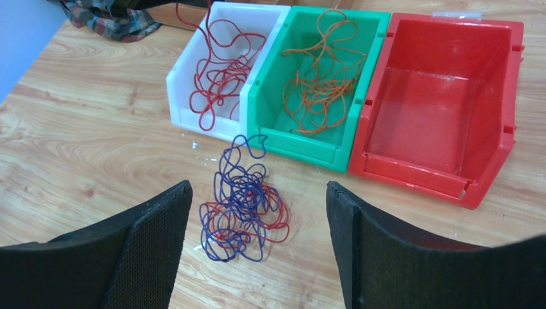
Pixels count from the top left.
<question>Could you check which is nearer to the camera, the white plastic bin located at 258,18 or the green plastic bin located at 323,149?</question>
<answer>green plastic bin</answer>
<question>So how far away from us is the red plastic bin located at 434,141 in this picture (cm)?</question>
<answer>31.1</answer>
